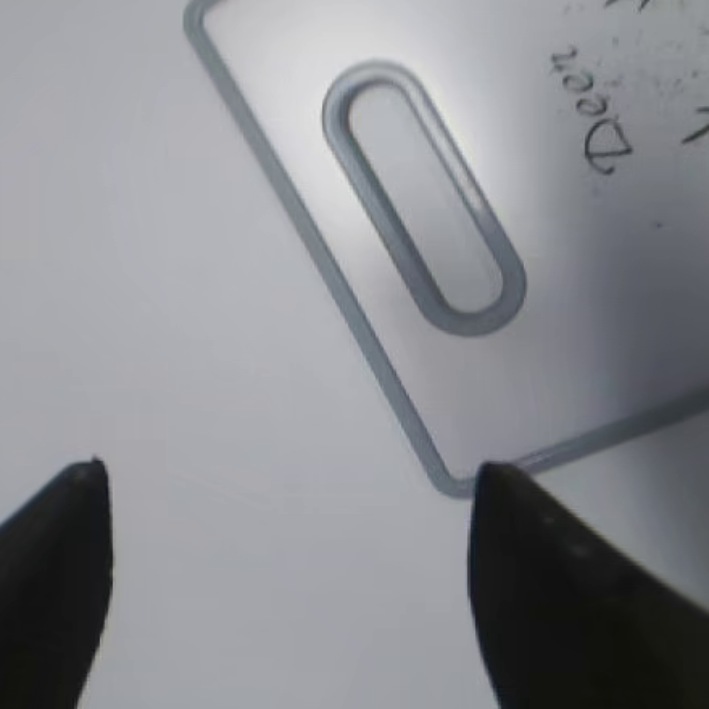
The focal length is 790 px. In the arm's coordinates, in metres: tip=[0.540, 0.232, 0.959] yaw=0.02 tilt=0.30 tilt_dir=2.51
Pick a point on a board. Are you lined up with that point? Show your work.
Board: at (658, 257)
Spot straight below the gripper: (403, 315)
Offset right in the image ≈ 0.087 m
Offset up in the image ≈ 0.025 m
Image right, in the arm's axes = (cos(yaw), sin(yaw)) = (cos(0.02), sin(0.02)) = (1.000, 0.020)
Image up, in the arm's axes = (-sin(yaw), cos(yaw)) = (-0.020, 1.000)
Move = offset right · image right + offset up · image up = 0.087 · (1.000, 0.020) + 0.025 · (-0.020, 1.000) = (0.086, 0.027) m
Target = tip + move = (0.540, 0.232) + (0.086, 0.027) = (0.626, 0.259) m
Distance to move = √(0.086² + 0.027²) = 0.090 m
Lined up (within 0.02 m)? 0.090 ≥ 0.02, so no
